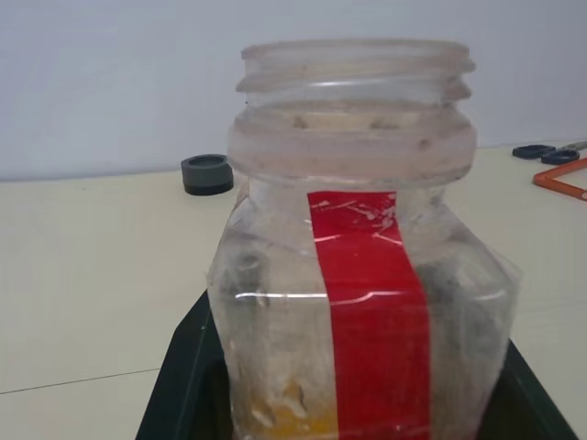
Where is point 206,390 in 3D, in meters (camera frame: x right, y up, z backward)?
(-0.014, -0.028, -0.060)

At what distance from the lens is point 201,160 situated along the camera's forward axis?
48.4 cm

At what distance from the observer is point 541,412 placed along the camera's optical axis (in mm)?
60

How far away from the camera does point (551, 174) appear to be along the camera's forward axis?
0.48 meters

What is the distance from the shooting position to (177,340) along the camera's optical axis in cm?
6.9

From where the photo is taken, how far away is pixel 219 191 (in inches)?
17.81

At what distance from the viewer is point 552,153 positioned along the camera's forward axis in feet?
1.83

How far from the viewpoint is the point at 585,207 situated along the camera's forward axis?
1.304ft

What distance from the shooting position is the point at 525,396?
6.2 cm

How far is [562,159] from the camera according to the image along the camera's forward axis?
53.4 centimetres
